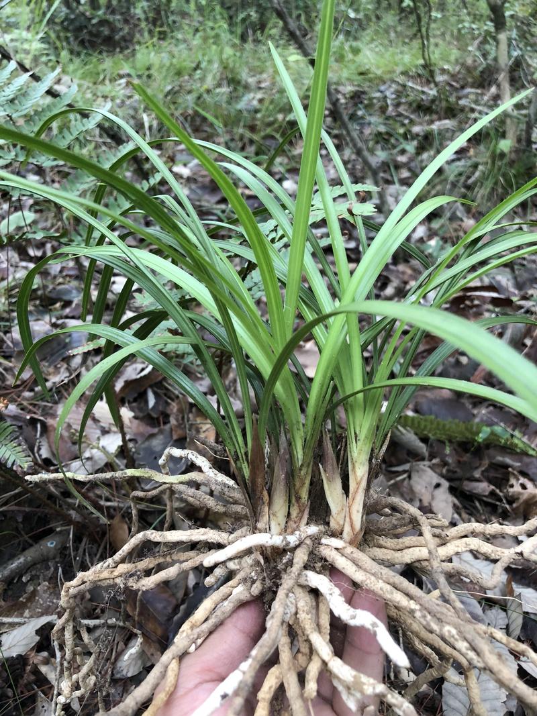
The white fleshy root at pixel (259, 542) — how wide is it in reality? Use a full sentence. -> The real-world width of the white fleshy root at pixel (259, 542) is close to 0.6 cm.
Who's farther from the camera here, the white fleshy root at pixel (259, 542) or the dry fallen leaf at pixel (431, 490)? Use a full sentence. -> When the white fleshy root at pixel (259, 542) and the dry fallen leaf at pixel (431, 490) are compared by camera distance, the farther is the dry fallen leaf.
Please determine how far apart the white fleshy root at pixel (259, 542) and the dry fallen leaf at pixel (431, 490) are. Use a full sentence. -> The distance separating the white fleshy root at pixel (259, 542) and the dry fallen leaf at pixel (431, 490) is roughly 19.4 cm.
